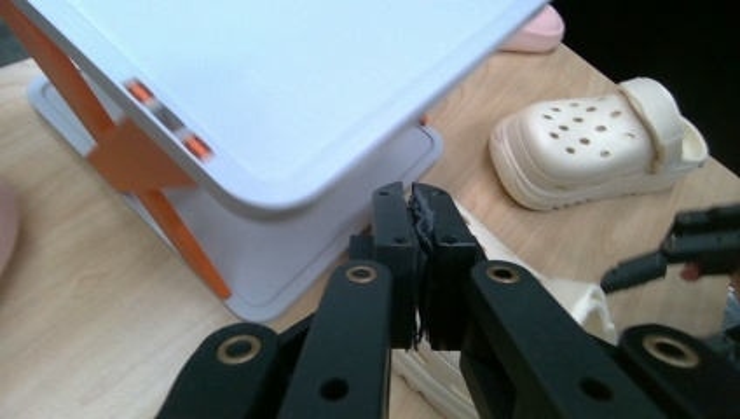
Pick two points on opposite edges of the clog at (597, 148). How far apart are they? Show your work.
True span: about 10.7 cm
Edges: (585, 98), (610, 197)
Span in pixels = sqrt((610 - 585)^2 + (197 - 98)^2) = 102 px
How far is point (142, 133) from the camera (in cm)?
14.2
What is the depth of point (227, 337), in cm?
6.1
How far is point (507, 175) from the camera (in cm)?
35.1
